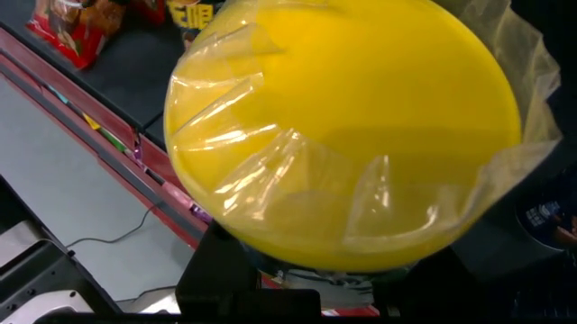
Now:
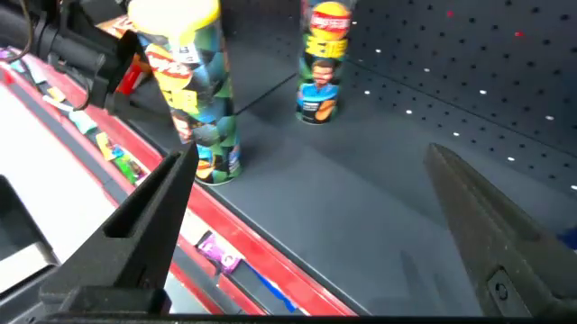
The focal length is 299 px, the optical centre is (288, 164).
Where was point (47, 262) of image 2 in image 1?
[38, 238]
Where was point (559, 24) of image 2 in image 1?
out of view
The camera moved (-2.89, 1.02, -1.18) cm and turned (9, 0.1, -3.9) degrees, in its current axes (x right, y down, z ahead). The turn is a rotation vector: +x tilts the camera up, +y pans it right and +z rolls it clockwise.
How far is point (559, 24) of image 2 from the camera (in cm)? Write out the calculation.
Same point in image 1: out of view, so can't triangulate
Depth by eye ≈ 28.8 cm
